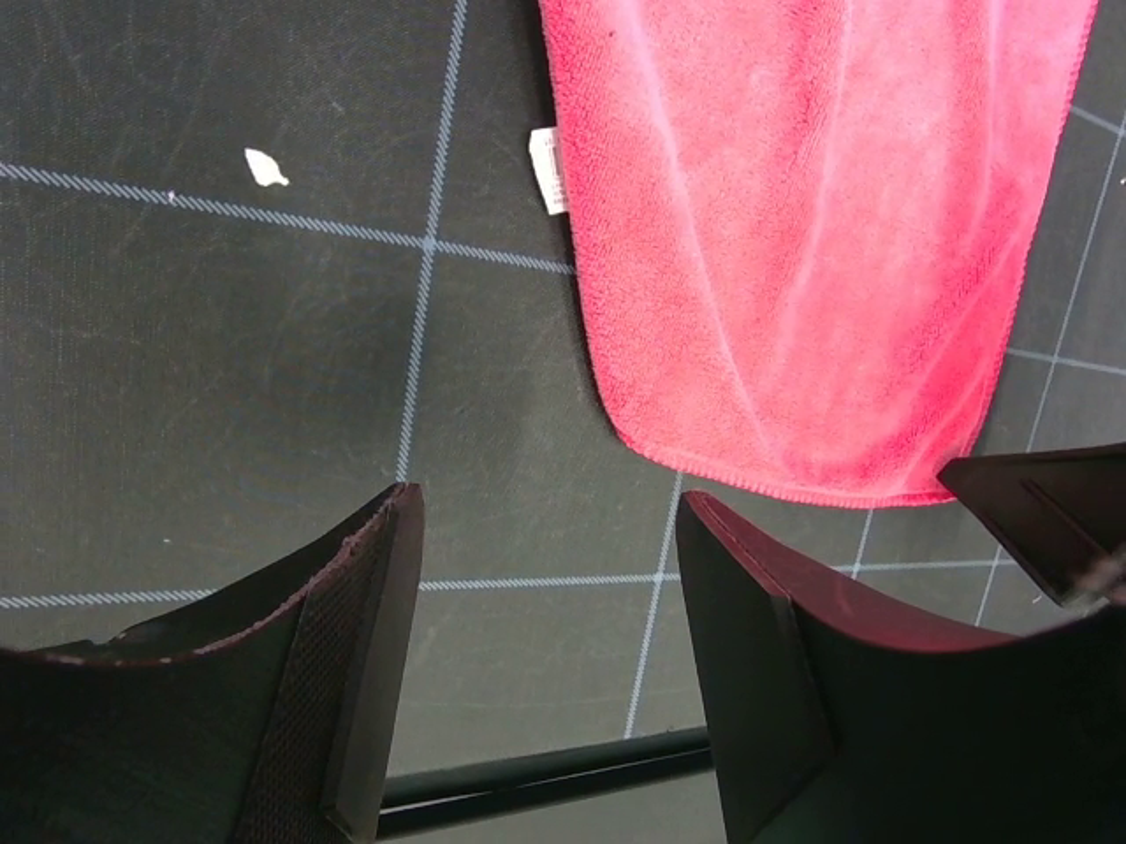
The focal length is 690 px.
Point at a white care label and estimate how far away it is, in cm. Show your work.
Location: (546, 139)
Edges: (541, 128), (554, 215)
Span in the image = sqrt((554 - 541)**2 + (215 - 128)**2) = 88 px
Real span ~ 2.6 cm
Depth = focal length * real span / span in the image = 690 * 2.6 / 88 = 20.4 cm
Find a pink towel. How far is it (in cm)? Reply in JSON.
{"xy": [806, 180], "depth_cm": 25.4}
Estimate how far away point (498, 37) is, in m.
0.198
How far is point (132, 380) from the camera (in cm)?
17.9
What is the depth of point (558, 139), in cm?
20.9
